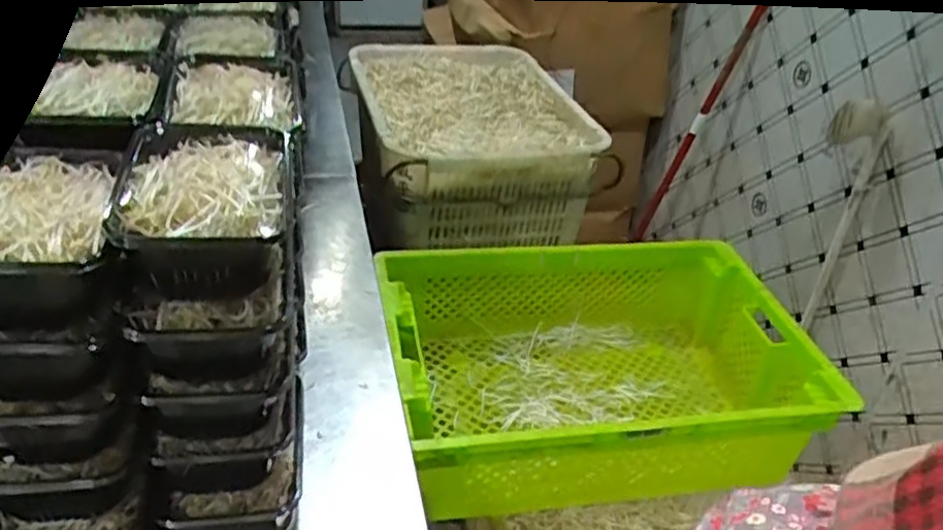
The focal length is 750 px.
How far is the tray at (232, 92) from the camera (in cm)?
70.2
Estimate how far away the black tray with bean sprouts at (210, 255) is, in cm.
58.0
